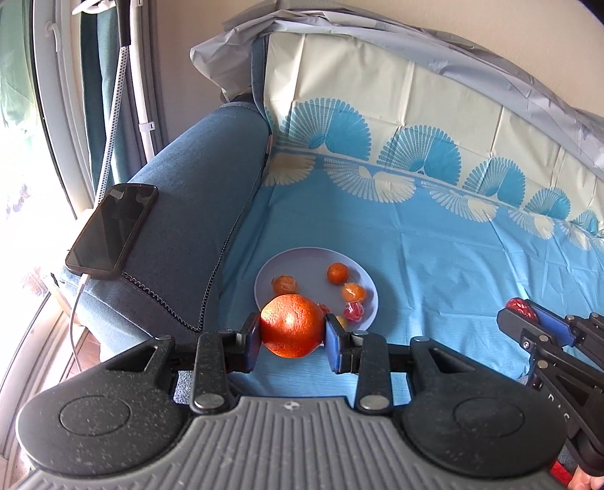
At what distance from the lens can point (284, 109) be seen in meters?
0.679

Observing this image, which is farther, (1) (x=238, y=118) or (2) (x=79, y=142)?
(2) (x=79, y=142)

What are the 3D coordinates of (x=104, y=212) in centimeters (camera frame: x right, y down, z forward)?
(-24.0, -5.0, 29.5)

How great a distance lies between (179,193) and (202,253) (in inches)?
3.69

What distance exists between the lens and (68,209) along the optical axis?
824 millimetres

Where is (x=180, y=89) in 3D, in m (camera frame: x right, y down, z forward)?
(-0.420, -0.602, 0.849)

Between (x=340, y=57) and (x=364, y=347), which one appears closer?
(x=364, y=347)

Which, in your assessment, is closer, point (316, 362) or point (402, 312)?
point (316, 362)

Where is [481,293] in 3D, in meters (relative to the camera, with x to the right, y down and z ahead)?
(0.381, 0.084, 0.475)

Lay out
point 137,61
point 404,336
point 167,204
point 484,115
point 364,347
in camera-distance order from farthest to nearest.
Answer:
1. point 484,115
2. point 137,61
3. point 404,336
4. point 167,204
5. point 364,347

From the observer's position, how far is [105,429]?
0.137 feet

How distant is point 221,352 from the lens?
0.086 metres

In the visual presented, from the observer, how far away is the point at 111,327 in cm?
26.3

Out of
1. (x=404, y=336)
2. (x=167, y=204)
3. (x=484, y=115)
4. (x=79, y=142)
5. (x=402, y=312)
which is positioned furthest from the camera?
(x=79, y=142)

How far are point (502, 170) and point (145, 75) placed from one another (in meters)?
1.218

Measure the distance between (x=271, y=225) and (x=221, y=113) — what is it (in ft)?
1.108

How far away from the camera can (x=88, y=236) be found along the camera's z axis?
26.4cm

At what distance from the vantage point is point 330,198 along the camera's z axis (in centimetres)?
66.0

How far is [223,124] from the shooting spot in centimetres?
57.9

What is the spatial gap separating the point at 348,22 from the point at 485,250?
0.681 meters

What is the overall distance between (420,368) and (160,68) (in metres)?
1.136

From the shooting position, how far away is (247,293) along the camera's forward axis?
0.425 m

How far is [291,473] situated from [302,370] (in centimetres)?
34.0
